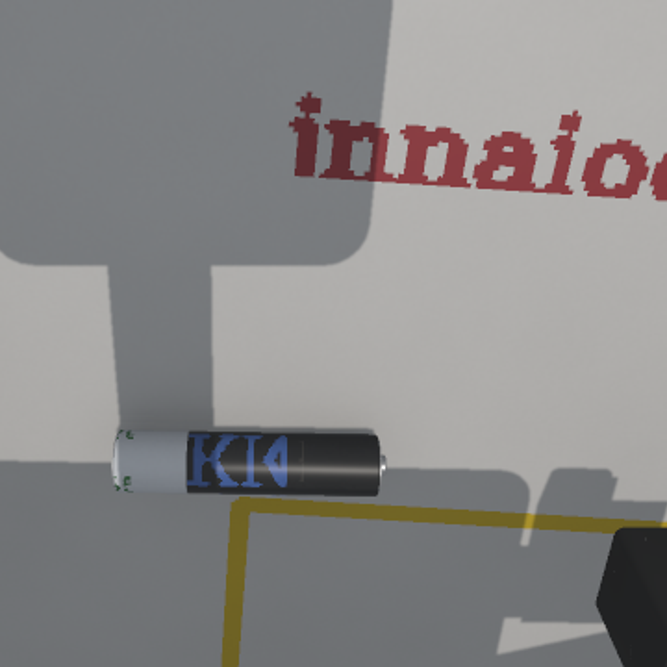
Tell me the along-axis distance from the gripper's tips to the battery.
1.4 centimeters along the approach axis.
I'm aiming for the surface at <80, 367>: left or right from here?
Looks like left.
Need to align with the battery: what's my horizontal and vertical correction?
Shift 0.3 centimeters to the left and 0.8 centimeters up.
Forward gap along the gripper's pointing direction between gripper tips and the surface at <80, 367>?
2.4 centimeters in the pointing direction.
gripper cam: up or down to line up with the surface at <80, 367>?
Up, as the camera sees it.
